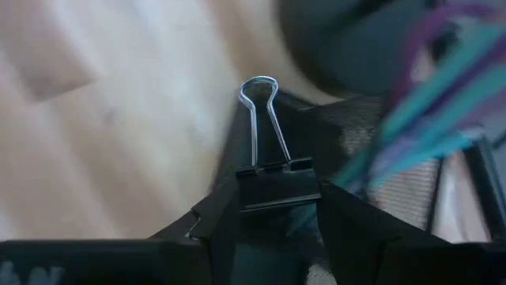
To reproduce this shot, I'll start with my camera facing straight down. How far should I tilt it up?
Approximately 21°.
